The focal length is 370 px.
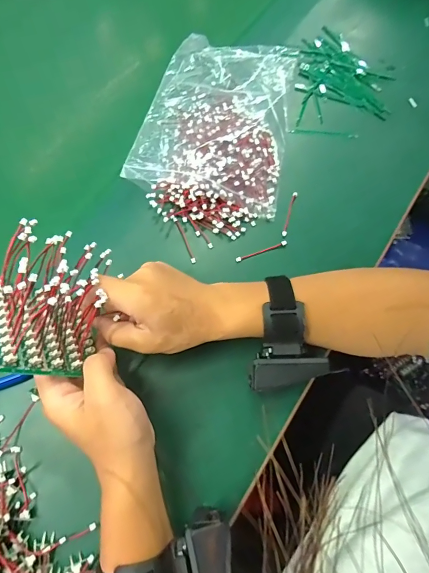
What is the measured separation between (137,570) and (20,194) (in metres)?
0.979

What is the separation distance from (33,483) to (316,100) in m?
0.523

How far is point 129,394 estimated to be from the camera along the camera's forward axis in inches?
10.73

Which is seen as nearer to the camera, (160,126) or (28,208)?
(160,126)

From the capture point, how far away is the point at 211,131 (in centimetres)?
42.6

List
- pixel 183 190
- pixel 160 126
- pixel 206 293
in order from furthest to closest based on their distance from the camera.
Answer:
pixel 160 126 → pixel 183 190 → pixel 206 293

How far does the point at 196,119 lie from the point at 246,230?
15.5 cm

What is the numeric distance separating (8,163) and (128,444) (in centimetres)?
94.8

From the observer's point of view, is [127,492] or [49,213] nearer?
[127,492]

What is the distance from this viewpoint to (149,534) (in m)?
0.260

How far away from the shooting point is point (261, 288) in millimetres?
329

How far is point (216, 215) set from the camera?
0.397 metres

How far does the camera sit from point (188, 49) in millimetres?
476

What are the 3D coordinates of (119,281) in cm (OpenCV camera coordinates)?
(-7.5, -0.4, 28.7)

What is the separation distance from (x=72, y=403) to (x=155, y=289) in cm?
10.3

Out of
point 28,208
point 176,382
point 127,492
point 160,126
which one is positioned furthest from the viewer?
point 28,208

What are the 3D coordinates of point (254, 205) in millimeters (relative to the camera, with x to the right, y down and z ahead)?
(44, -90, 407)

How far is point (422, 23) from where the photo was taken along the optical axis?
51.3 centimetres

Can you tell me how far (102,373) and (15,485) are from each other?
0.481 feet

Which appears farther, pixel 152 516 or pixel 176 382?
pixel 176 382

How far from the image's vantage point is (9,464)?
0.326 m

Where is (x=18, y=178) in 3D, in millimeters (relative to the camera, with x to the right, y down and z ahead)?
(-522, -286, 973)

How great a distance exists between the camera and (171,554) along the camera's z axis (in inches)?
10.49
